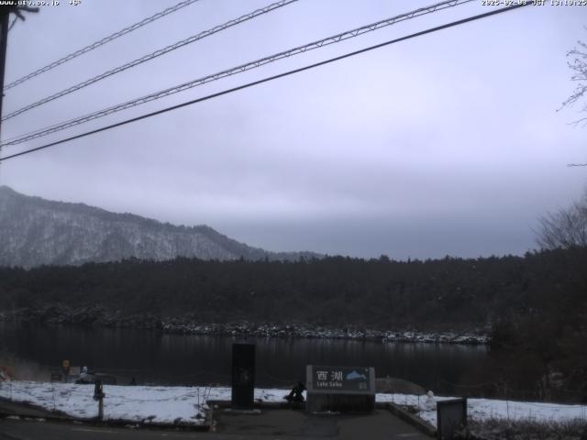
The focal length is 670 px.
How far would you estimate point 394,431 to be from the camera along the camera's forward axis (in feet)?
50.5

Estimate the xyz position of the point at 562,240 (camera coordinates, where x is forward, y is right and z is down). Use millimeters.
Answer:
(40062, 16014, 1228)

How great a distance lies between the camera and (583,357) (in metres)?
27.6

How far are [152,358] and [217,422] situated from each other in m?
65.7

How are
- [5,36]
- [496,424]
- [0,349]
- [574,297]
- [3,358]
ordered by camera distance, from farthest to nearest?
[0,349], [3,358], [574,297], [5,36], [496,424]

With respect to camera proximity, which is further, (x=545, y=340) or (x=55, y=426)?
(x=545, y=340)

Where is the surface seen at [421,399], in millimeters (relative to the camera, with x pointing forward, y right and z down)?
(19734, 3749, 5254)

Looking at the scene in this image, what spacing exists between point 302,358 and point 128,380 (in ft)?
117

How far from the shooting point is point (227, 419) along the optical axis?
1683 cm

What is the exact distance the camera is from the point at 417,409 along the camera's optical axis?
18.0 meters

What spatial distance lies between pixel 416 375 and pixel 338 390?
148ft

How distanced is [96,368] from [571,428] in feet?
195

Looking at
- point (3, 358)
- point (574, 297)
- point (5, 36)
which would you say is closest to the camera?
point (5, 36)

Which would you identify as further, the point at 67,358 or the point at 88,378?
the point at 67,358

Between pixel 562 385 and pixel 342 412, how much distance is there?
21.9m

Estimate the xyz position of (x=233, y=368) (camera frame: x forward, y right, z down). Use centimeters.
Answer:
(1784, -159, 395)

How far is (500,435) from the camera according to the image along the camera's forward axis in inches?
487

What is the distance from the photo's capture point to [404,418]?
16984mm

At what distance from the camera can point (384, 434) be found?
1505 centimetres

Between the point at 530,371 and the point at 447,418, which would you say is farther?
the point at 530,371

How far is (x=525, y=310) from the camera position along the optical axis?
70.8 m

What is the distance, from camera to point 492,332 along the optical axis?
50.1 m

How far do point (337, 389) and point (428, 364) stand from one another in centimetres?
5968
